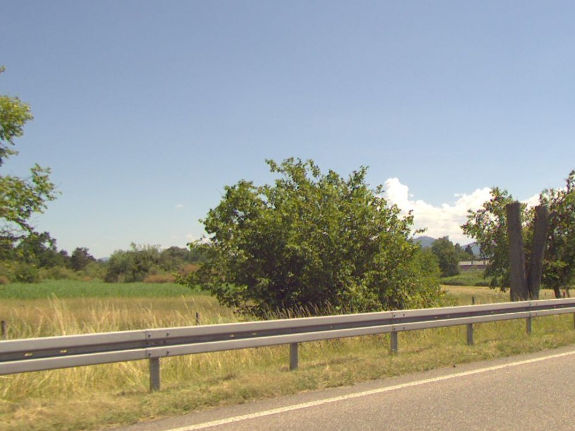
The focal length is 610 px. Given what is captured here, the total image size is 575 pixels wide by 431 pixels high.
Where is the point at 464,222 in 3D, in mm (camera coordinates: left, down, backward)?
(-13830, 550, -47108)

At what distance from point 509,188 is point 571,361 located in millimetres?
37224

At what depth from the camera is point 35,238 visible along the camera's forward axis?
11207 mm

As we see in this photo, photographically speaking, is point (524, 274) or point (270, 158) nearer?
point (270, 158)

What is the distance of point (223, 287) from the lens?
15.0 m

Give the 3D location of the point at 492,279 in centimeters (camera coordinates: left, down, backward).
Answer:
(-1483, 448, -4336)

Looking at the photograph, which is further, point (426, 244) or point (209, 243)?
point (426, 244)

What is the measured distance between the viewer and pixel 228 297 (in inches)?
575

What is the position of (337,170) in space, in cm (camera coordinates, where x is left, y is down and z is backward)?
(-140, -121, -1711)

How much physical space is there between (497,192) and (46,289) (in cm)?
6017

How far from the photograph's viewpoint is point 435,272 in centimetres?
1873

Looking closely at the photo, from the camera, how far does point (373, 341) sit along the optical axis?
451 inches

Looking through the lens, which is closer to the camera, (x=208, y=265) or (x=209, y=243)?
(x=208, y=265)

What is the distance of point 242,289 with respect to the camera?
13.0 meters

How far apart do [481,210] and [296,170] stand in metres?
31.3

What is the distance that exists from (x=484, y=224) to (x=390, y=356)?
132 ft

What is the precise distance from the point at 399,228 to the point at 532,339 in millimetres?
7108

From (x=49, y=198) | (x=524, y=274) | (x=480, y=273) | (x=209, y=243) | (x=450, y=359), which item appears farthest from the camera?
(x=480, y=273)

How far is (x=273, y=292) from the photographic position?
14.9m

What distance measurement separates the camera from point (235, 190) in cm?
1400

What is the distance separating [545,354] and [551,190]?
36.1 meters

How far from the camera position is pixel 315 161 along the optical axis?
1579 cm

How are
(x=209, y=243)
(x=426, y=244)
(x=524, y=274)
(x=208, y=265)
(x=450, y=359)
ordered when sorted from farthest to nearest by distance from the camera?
(x=524, y=274) → (x=426, y=244) → (x=209, y=243) → (x=208, y=265) → (x=450, y=359)
